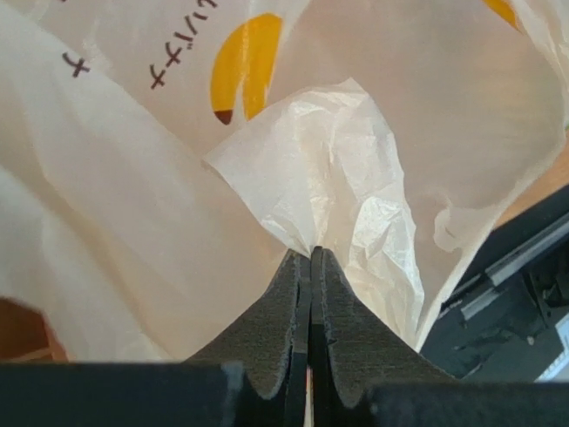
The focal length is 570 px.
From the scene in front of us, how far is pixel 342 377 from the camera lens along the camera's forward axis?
7.1 centimetres

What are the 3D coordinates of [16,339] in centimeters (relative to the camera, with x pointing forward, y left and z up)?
(31.7, 14.5, -6.8)

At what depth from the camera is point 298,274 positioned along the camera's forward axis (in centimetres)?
12.2

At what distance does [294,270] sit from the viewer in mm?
125

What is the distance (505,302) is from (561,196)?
0.567ft

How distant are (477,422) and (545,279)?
60.9 centimetres

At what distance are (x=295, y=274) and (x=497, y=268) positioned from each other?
0.48 meters

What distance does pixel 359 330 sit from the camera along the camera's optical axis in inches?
3.62

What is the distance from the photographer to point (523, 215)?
1.937 ft

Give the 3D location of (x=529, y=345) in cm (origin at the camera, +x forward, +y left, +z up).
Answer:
(55.6, -24.4, -13.1)

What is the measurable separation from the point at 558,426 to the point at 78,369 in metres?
0.03

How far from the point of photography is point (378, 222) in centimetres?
16.1

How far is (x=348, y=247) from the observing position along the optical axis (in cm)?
15.5

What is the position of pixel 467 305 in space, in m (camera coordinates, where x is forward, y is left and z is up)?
(0.518, -0.170, -0.085)

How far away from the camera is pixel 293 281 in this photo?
117mm

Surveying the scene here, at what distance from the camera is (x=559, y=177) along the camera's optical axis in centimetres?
63.3
